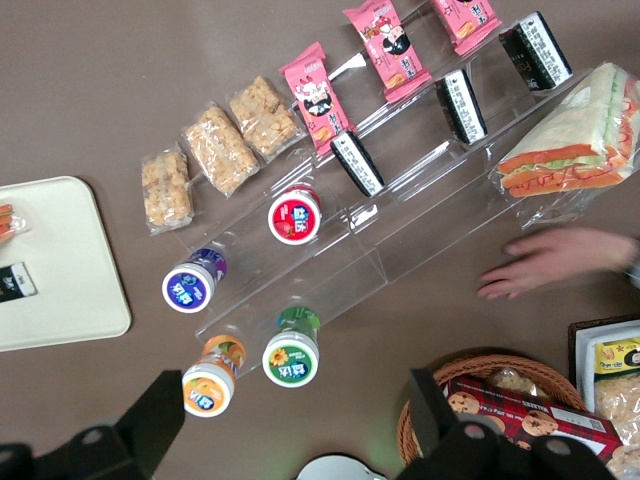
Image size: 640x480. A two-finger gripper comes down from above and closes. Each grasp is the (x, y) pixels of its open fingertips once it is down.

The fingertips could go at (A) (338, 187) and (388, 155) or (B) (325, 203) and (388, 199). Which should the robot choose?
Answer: A

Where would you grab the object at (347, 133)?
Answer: [[338, 175], [376, 149]]

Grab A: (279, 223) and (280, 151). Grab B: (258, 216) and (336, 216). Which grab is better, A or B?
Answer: B

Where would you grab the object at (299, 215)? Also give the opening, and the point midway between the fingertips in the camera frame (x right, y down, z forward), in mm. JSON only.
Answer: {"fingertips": [[268, 196], [326, 230]], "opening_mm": 74, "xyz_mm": [-30, -30, 432]}

